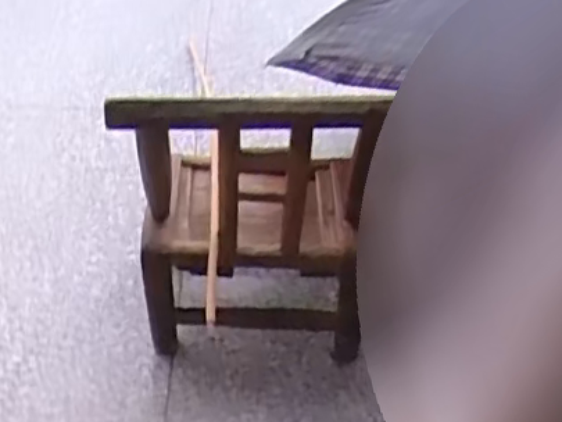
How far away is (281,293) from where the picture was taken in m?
1.237

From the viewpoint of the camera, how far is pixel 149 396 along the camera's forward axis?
3.566ft

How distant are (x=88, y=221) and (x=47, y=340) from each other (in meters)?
0.259

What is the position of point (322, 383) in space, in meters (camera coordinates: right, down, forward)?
(0.060, 0.250, 1.123)

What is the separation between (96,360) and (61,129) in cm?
53.6

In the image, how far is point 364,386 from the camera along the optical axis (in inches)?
44.08

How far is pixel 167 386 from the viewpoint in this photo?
1102 millimetres

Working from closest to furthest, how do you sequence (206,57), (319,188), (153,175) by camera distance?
(153,175) → (319,188) → (206,57)

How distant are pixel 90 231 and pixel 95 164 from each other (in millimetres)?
191

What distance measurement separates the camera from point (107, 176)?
1408 millimetres

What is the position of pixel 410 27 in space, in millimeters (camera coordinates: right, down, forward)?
(151, -215, 911)

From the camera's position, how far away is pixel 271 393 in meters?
1.100

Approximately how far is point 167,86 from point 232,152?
2.608 feet

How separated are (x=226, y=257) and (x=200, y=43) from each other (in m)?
0.865

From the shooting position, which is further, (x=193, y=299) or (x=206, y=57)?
(x=206, y=57)

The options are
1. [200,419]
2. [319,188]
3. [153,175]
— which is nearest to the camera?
[153,175]

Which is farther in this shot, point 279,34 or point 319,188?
point 279,34

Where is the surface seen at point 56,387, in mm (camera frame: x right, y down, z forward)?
(-318, 250, 1080)

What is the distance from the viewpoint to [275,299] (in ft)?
4.075

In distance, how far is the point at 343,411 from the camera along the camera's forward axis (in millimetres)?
1084

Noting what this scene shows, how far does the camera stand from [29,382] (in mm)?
1089

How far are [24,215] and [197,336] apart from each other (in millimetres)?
399

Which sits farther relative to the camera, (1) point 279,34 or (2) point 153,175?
(1) point 279,34
